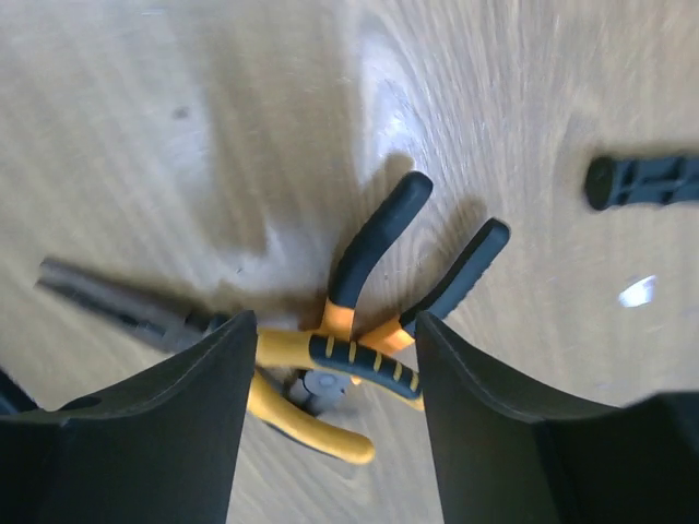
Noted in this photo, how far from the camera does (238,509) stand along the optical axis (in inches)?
9.83

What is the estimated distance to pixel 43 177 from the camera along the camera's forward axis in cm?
14.7

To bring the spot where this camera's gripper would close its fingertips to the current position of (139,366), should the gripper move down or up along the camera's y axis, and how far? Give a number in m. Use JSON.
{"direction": "down", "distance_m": 0.026}

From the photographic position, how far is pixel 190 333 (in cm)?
16.5

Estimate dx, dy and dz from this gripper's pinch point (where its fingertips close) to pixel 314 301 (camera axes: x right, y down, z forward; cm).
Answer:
(-1.1, -0.3, 3.8)

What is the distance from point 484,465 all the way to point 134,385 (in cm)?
6.8

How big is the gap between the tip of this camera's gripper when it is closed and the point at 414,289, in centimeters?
5.4

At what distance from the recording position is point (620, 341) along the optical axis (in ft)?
0.737

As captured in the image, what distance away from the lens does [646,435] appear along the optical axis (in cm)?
3.7

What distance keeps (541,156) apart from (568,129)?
0.014 meters

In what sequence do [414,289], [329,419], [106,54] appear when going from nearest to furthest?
[106,54] → [414,289] → [329,419]

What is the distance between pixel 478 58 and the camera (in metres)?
0.147

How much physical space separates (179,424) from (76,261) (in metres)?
0.111

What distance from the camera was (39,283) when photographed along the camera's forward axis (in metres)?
0.165

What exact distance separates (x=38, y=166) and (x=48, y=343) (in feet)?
0.255

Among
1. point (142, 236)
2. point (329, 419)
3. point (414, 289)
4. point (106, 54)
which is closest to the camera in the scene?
point (106, 54)

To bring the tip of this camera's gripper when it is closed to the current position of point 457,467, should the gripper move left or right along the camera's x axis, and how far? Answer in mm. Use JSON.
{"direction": "right", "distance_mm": 28}

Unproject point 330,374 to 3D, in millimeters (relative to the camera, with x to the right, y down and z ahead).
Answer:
(-10, 50, 193)

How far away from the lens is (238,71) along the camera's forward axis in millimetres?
139

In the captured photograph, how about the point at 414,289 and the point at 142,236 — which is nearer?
the point at 142,236

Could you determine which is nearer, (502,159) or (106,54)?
(106,54)

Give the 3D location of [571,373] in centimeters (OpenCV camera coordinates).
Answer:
(11.9, 6.0, 23.2)

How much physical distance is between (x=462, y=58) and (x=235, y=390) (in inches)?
5.15

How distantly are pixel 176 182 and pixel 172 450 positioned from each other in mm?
102

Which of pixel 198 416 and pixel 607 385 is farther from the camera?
pixel 607 385

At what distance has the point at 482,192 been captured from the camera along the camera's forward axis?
17.2cm

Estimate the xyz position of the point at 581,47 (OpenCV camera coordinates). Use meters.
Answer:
(0.081, -0.077, 0.150)
